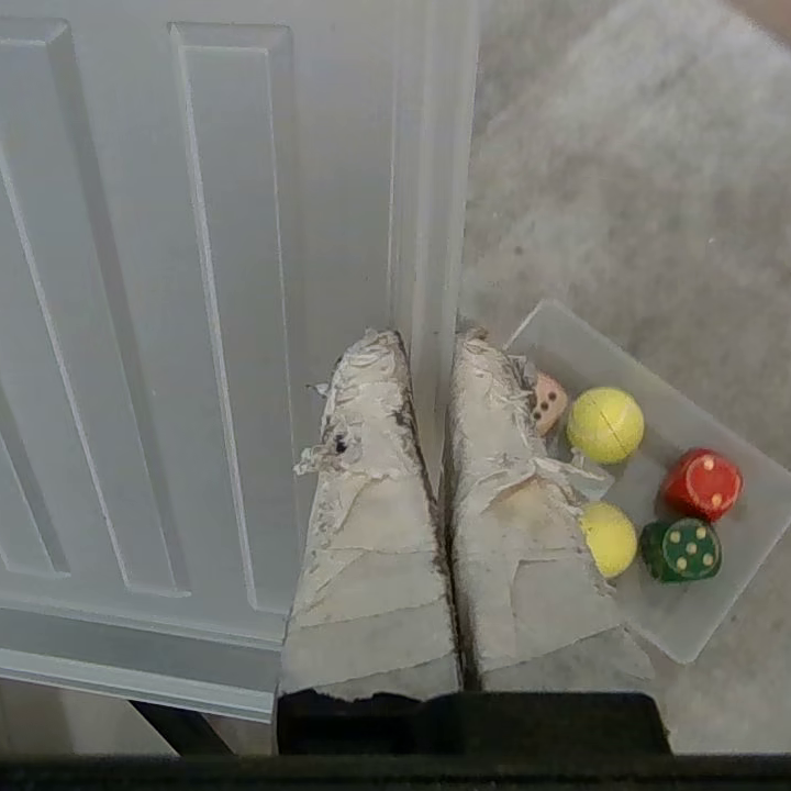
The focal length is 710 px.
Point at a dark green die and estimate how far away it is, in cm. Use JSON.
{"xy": [681, 550], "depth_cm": 56.2}
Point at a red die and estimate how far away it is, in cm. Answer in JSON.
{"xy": [700, 487], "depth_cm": 57.5}
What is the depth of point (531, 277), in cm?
68.2
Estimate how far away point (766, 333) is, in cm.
66.0
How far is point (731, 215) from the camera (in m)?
0.691
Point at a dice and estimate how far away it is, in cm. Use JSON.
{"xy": [554, 399], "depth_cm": 59.5}
